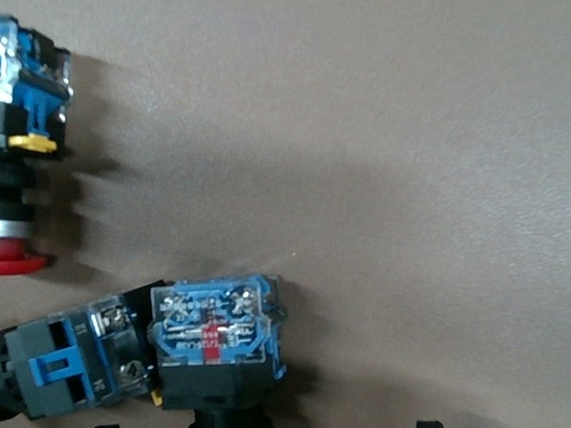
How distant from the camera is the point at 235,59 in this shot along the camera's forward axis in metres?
0.167

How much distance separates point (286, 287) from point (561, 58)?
111 millimetres

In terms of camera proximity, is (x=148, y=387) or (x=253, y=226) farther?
(x=253, y=226)

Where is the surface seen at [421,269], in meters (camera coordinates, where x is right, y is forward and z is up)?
(0.044, 0.158, -0.018)

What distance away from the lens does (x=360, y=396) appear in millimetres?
162

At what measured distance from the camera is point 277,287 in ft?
0.531

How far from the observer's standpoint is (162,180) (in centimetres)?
17.2

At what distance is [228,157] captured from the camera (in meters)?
0.168

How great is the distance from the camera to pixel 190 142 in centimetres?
17.0

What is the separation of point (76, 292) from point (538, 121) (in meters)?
0.165

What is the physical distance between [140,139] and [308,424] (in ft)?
0.372

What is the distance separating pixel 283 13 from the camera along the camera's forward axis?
0.164 m

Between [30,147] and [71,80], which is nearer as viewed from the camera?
[30,147]

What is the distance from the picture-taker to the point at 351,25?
0.526ft

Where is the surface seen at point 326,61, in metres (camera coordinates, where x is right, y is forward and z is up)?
(0.013, 0.162, 0.049)

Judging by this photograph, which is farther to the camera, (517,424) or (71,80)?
(71,80)

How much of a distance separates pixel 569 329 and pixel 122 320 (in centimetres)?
13.6

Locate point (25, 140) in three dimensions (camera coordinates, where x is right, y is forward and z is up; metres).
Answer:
(-0.077, 0.150, 0.021)

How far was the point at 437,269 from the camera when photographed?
0.157 m

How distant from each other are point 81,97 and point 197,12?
0.049 meters

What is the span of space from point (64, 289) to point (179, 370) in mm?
66
